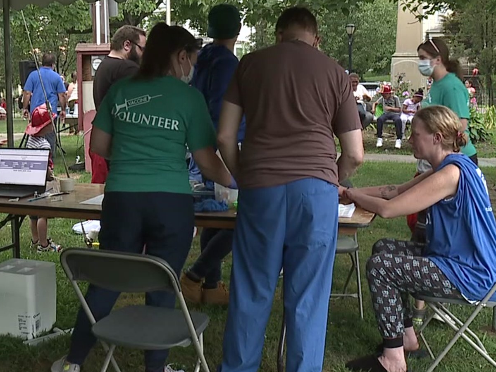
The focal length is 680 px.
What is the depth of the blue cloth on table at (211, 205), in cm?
316.2
